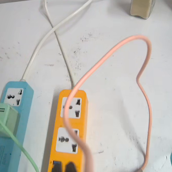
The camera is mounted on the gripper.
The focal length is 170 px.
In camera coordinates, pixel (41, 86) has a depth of 35.2 centimetres.
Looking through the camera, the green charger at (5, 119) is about 24.7 centimetres away.
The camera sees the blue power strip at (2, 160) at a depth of 26.7 centimetres.
